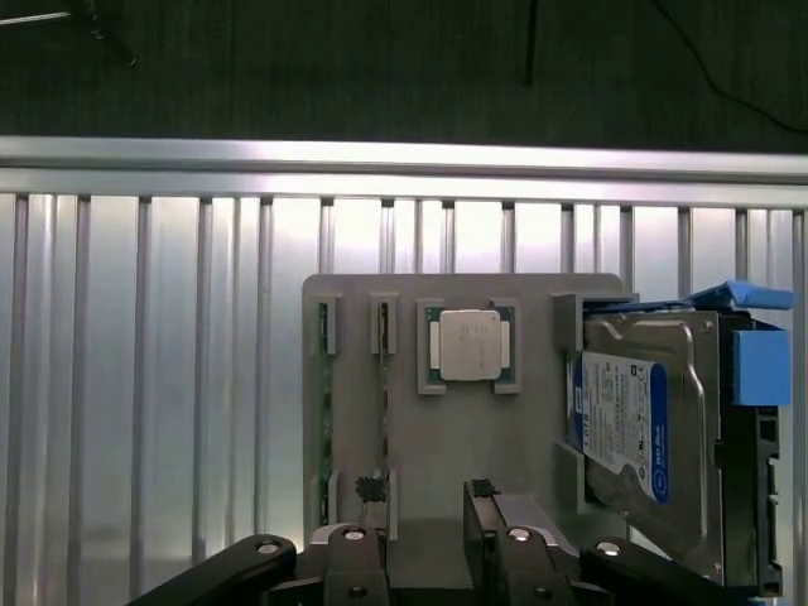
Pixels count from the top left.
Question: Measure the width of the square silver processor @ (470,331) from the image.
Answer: roughly 3.7 centimetres

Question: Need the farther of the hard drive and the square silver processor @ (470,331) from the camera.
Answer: the square silver processor

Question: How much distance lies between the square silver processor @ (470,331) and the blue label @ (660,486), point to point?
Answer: roughly 13.4 centimetres

